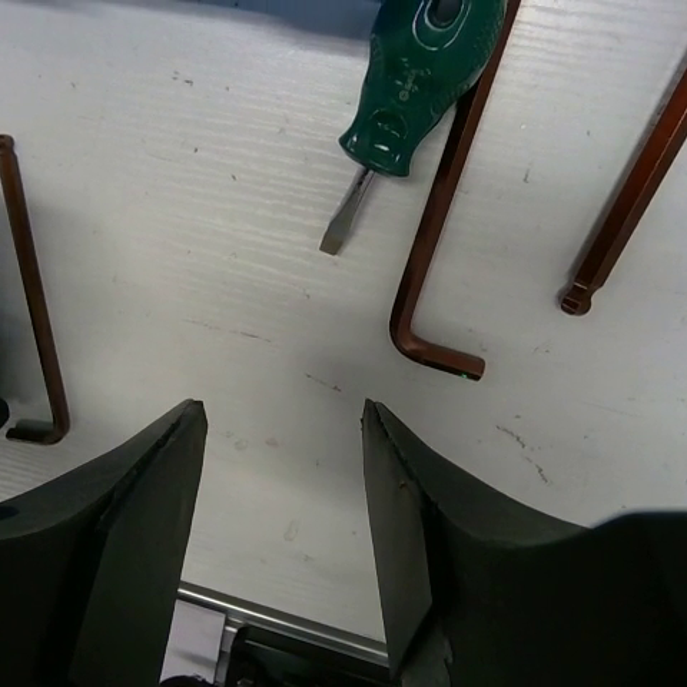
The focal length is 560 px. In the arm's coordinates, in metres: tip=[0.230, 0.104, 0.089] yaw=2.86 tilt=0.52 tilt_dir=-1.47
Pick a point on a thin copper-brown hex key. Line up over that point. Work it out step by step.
Thin copper-brown hex key: at (428, 354)
Spot straight below the gripper: (333, 315)
Offset right in the image ≈ 0.038 m
Offset up in the image ≈ -0.011 m
Image right, in the arm's axes = (cos(yaw), sin(yaw)) = (cos(2.86), sin(2.86)) = (-0.961, 0.278)
Image up, in the arm's axes = (-sin(yaw), cos(yaw)) = (-0.278, -0.961)
Move = offset right · image right + offset up · image up = 0.038 · (-0.961, 0.278) + (-0.011) · (-0.278, -0.961) = (-0.033, 0.021) m
Target = tip + move = (0.230, 0.104) + (-0.033, 0.021) = (0.197, 0.125) m
Distance to move = √((-0.033)² + 0.021²) = 0.039 m
Lined up already (within 0.02 m)? 0.039 ≥ 0.02, so no
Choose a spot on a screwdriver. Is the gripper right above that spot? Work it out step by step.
Screwdriver: at (431, 46)
Spot straight below the gripper: (333, 315)
Offset right in the image ≈ 0.030 m
Offset up in the image ≈ 0.091 m
Image right, in the arm's axes = (cos(yaw), sin(yaw)) = (cos(2.86), sin(2.86)) = (-0.961, 0.278)
Image up, in the arm's axes = (-sin(yaw), cos(yaw)) = (-0.278, -0.961)
Move = offset right · image right + offset up · image up = 0.030 · (-0.961, 0.278) + 0.091 · (-0.278, -0.961) = (-0.054, -0.079) m
Target = tip + move = (0.230, 0.104) + (-0.054, -0.079) = (0.176, 0.025) m
Distance to move = √((-0.054)² + (-0.079)²) = 0.096 m
Lined up (within 0.02 m)? 0.096 ≥ 0.02, so no
